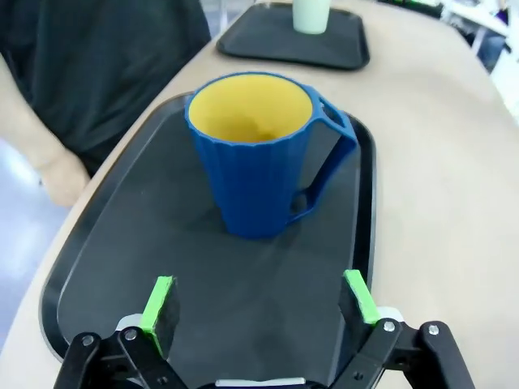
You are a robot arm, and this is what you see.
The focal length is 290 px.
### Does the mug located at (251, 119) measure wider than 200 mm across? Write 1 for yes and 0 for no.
0

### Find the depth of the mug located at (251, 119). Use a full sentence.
The estimated depth of the mug located at (251, 119) from the camera is 8.2 in.

